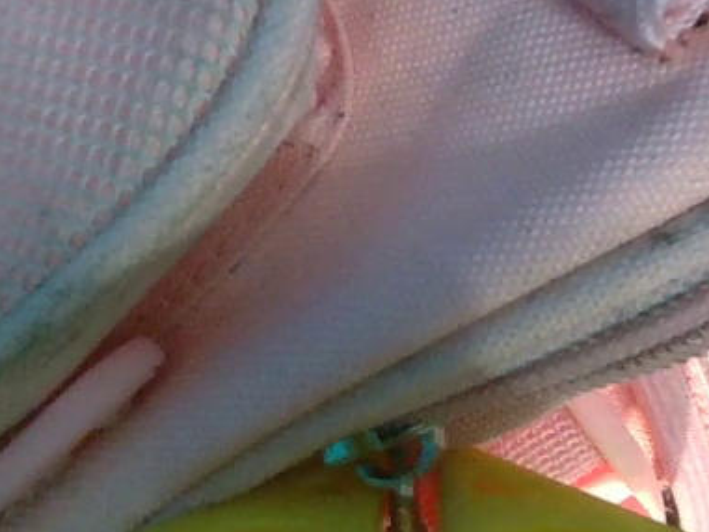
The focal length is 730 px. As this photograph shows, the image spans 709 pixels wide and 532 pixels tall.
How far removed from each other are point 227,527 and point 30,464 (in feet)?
0.074

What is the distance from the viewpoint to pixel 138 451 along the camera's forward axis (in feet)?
0.261

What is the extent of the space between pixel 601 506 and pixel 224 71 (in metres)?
0.057

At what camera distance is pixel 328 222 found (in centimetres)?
8.4

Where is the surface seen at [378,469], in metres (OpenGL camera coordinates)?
(0.003, -0.022, -0.081)

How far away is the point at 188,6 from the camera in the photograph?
0.070m

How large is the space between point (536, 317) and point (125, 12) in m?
0.051

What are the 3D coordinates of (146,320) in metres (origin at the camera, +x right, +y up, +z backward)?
(-0.023, -0.006, -0.083)

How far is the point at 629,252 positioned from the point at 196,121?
0.139ft

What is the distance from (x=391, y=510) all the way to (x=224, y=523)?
17 millimetres

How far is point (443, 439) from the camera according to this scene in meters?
0.082

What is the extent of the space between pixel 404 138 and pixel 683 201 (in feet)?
0.104

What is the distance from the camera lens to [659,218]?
0.064 metres

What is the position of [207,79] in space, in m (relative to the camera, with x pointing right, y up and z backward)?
(-0.014, 0.018, -0.070)

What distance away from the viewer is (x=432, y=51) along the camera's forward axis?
0.082 metres

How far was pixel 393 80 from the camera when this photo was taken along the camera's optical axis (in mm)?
82

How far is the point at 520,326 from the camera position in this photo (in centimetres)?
6.9

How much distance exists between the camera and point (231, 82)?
7.0 cm
